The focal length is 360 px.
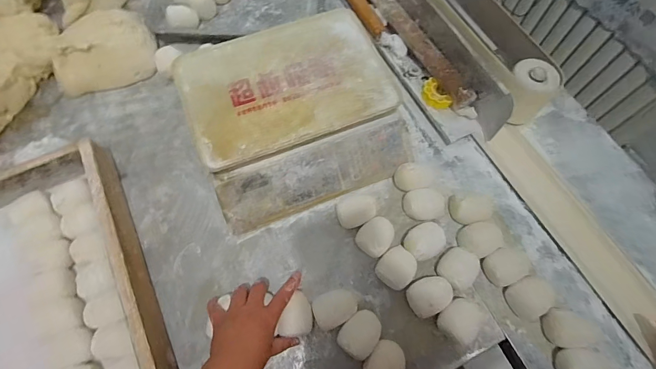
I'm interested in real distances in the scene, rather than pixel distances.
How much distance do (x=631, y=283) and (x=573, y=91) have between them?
112.0 centimetres

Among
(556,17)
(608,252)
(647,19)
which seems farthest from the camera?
(556,17)

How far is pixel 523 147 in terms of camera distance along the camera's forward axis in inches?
25.72

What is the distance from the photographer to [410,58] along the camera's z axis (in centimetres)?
73.1

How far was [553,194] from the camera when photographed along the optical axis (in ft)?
2.01

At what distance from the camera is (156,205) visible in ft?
1.99

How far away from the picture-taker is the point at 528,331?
0.53 meters

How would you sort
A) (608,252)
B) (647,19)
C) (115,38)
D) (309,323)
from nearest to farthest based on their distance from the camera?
(309,323) < (608,252) < (115,38) < (647,19)

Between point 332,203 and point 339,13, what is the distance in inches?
13.59

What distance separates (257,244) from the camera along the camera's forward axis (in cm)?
58.0

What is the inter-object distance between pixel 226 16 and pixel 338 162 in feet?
1.50

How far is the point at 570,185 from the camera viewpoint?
24.63 inches

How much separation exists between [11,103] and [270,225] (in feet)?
1.81

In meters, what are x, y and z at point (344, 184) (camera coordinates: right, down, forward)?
(0.028, 0.000, 0.601)

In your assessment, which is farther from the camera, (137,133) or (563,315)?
(137,133)

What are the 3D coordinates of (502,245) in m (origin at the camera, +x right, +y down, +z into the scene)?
(0.282, 0.099, 0.575)

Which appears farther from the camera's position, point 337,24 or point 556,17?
point 556,17

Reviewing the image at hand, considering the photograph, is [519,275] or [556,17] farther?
[556,17]

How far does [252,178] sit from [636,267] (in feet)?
2.03

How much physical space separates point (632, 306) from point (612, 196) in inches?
7.23

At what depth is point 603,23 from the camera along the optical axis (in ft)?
3.74

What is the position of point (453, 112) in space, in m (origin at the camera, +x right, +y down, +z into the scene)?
(0.236, -0.135, 0.671)

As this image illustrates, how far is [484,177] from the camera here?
63.7cm
